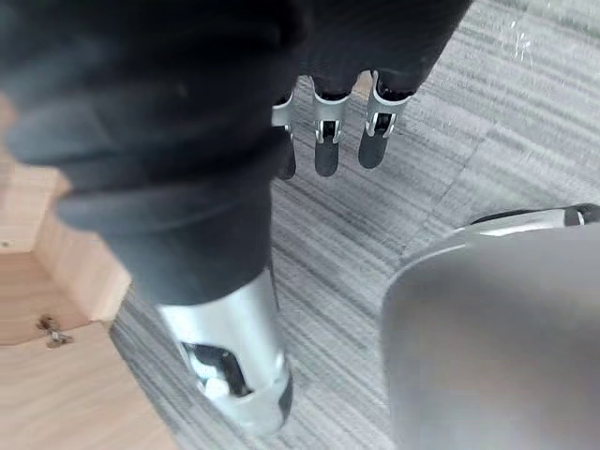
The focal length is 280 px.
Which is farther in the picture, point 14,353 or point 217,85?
point 14,353

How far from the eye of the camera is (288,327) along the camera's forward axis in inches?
26.01

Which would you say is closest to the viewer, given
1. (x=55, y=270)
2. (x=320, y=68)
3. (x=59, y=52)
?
(x=59, y=52)

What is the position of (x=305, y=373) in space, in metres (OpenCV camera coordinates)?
(0.029, 0.312, 0.645)

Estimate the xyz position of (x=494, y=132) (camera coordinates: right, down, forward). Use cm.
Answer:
(35.8, -18.3, 50.1)

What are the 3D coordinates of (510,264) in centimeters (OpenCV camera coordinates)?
(12.2, 1.6, 15.9)

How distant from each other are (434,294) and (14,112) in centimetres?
19.0

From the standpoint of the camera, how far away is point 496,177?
0.50m

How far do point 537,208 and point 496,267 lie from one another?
17.25 inches

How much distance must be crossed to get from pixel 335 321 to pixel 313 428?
0.25m

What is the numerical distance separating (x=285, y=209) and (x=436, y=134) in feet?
1.11

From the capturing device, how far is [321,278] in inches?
24.77

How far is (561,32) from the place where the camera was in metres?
0.46

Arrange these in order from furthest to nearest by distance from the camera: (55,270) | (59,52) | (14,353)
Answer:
(55,270) > (14,353) > (59,52)

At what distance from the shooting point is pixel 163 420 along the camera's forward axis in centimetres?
81.4

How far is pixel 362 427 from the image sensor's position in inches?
23.46

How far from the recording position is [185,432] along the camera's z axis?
790mm

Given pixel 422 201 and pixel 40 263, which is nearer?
pixel 422 201

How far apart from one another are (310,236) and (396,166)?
228 millimetres

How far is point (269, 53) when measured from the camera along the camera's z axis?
0.04 m

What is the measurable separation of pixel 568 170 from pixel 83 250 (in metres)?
1.15

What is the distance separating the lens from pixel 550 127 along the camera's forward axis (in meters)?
0.47

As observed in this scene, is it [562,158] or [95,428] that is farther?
[95,428]
